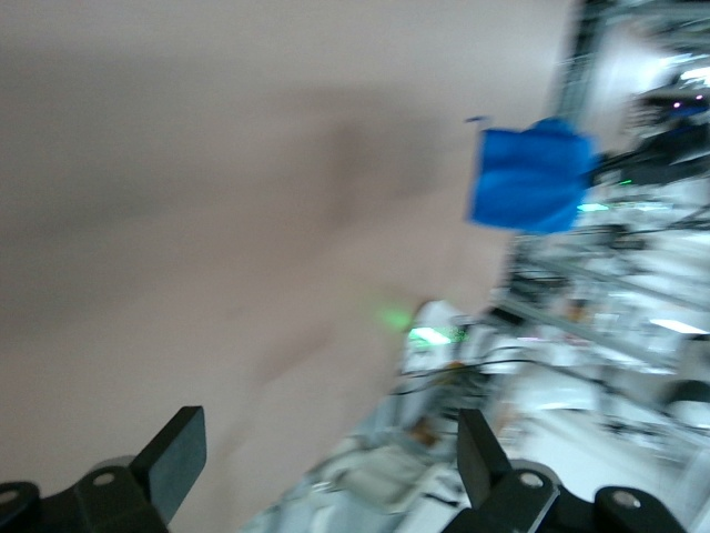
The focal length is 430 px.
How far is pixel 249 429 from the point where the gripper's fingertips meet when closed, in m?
0.560

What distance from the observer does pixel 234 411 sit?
2.080 ft

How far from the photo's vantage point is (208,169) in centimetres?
47.8

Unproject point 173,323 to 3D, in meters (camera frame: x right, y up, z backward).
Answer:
(-0.221, -0.063, -0.513)

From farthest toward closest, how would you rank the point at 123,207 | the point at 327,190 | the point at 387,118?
the point at 387,118 > the point at 327,190 > the point at 123,207

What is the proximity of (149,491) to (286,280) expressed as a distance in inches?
20.73

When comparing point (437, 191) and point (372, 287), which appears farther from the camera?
point (437, 191)

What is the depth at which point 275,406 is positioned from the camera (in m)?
0.704

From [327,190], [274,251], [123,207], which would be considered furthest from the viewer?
[327,190]

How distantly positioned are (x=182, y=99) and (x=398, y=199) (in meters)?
0.448

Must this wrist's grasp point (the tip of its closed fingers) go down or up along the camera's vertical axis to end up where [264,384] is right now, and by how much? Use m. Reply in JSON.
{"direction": "down", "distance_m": 0.114}

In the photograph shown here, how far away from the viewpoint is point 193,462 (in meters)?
0.143

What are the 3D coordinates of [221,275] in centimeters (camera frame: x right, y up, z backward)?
(-17.3, -0.6, -54.3)

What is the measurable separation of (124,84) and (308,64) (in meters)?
0.232

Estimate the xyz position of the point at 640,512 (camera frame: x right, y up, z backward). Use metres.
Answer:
(0.061, -0.052, -0.092)

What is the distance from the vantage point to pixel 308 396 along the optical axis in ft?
2.516

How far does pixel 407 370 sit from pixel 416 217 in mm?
405

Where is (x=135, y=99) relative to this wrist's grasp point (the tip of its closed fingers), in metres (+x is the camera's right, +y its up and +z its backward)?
(-0.195, 0.221, -0.230)

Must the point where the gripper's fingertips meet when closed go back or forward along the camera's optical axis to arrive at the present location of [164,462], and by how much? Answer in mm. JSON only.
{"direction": "back", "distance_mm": 44}

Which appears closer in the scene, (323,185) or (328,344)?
(323,185)

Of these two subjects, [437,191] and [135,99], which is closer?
[135,99]

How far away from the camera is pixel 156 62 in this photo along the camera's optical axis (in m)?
0.398

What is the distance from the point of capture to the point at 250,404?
25.80 inches

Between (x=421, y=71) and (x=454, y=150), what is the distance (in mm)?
233

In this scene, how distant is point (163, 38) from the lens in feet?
1.297

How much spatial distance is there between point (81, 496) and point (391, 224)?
729 mm

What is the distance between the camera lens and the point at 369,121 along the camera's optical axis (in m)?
0.658
